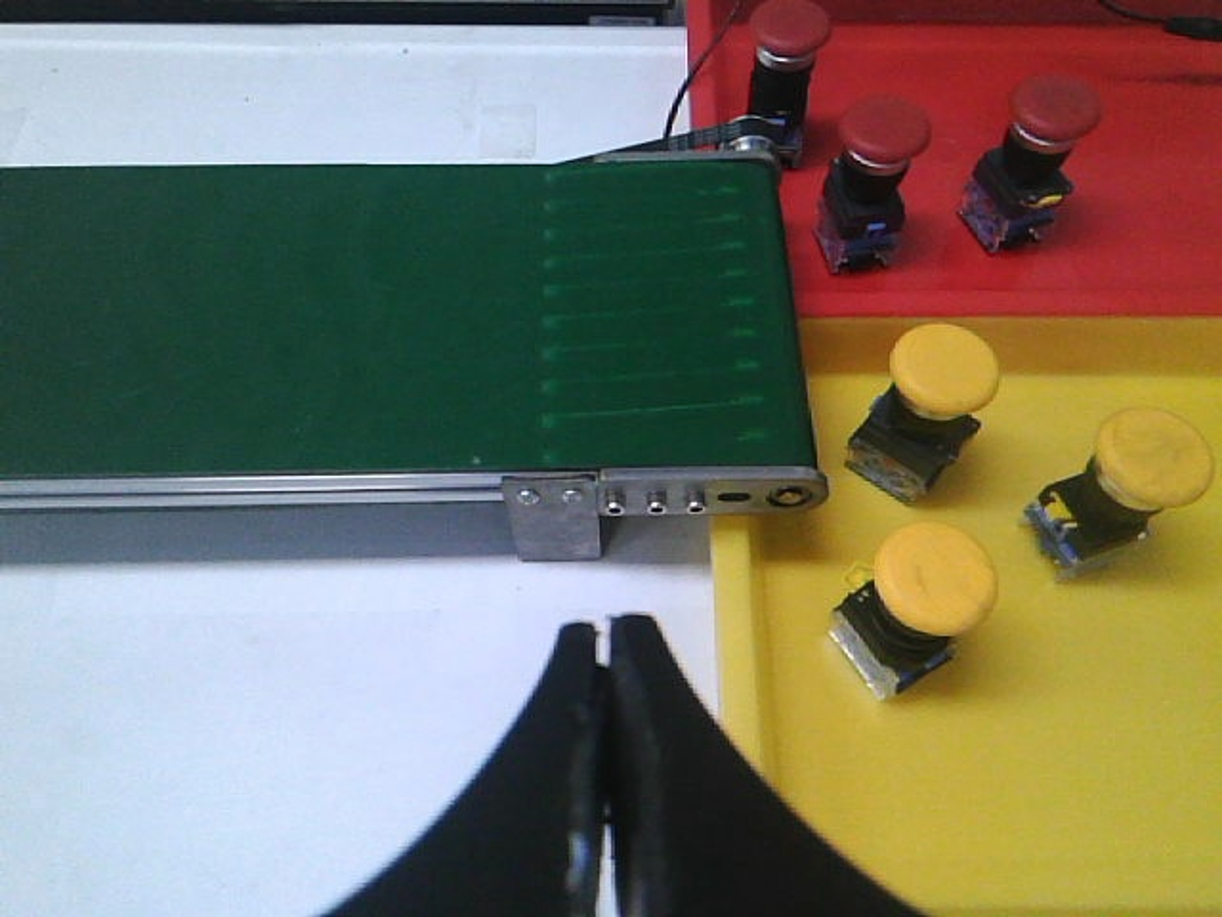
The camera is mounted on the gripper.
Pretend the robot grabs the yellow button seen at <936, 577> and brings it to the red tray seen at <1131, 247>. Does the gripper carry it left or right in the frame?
right

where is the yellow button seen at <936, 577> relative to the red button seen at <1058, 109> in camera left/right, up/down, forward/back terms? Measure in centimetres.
left: 8.7cm, down: 18.2cm and back: 10.4cm

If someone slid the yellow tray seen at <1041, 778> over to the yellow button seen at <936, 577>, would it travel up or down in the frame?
up

